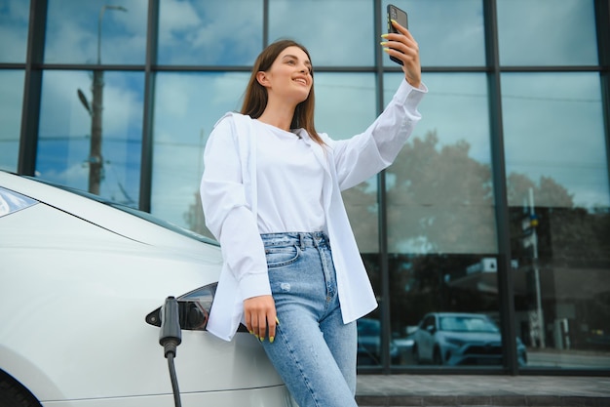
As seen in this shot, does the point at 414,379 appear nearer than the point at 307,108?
No

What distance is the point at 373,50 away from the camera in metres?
7.12

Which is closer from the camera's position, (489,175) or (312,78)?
(312,78)

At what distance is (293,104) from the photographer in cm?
211

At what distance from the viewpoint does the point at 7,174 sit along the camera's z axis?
1936 millimetres

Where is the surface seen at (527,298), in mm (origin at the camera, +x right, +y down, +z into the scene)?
(2502, 1062, 6680)

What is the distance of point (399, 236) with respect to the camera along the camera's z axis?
6820 mm

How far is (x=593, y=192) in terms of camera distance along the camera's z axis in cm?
690

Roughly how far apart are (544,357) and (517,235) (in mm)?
1370

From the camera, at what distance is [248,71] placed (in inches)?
284

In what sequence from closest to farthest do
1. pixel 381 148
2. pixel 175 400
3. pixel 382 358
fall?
pixel 175 400 < pixel 381 148 < pixel 382 358

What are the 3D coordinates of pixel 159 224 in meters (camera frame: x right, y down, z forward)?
(-0.50, 0.07, 2.03)

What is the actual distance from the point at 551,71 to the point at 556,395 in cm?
398

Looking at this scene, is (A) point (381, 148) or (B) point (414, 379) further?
(B) point (414, 379)

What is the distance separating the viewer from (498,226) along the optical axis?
680 cm

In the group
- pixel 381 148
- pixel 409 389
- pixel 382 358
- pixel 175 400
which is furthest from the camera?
pixel 382 358

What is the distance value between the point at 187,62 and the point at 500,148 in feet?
12.6

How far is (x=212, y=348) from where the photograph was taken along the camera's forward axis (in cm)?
159

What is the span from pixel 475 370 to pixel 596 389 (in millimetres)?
1501

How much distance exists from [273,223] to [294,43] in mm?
744

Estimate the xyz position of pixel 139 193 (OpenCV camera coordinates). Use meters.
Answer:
(-1.90, -0.11, 6.85)

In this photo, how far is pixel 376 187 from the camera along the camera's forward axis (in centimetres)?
689

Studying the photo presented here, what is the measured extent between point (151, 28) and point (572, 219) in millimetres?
5397
